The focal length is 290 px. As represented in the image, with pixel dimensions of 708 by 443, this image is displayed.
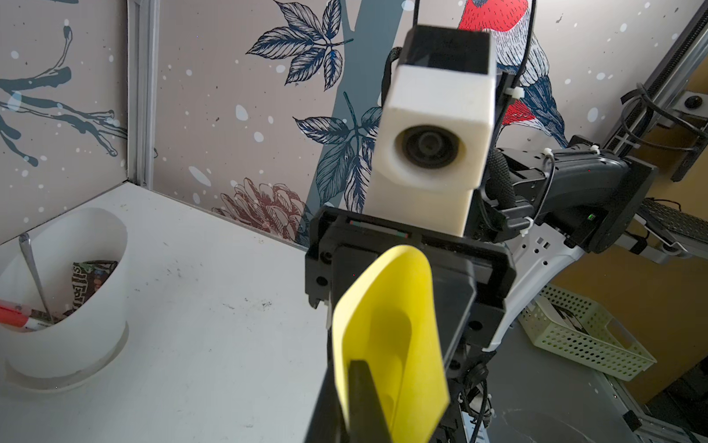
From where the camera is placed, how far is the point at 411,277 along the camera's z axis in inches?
4.11

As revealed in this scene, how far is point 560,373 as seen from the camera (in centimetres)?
71.2

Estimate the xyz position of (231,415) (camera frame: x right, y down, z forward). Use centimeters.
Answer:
(-16.5, 24.4, 41.1)

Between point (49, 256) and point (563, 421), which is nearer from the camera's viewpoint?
point (49, 256)

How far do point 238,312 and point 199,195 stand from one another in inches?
15.49

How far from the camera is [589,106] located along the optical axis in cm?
61.2

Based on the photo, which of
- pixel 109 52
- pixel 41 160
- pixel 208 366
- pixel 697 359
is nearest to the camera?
pixel 208 366

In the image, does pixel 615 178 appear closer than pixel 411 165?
No

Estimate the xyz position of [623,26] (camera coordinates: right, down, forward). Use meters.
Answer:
(0.511, -0.347, 0.543)

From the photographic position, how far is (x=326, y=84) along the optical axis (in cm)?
63.3

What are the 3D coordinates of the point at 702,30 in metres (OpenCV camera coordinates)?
(0.623, -0.320, 0.512)

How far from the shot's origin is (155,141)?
0.73 meters

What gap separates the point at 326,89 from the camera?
63.9cm

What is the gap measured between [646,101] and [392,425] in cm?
61.4

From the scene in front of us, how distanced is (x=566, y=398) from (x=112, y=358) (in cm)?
83.6

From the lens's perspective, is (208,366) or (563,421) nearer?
(208,366)

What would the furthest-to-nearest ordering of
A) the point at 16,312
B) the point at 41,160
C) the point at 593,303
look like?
1. the point at 593,303
2. the point at 41,160
3. the point at 16,312

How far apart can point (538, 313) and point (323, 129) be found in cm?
68.0

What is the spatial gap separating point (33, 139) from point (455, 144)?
29.33 inches

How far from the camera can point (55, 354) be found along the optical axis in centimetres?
33.1

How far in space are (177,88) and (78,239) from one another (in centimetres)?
42.9

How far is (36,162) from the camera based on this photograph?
0.53 m

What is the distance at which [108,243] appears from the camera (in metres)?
0.38
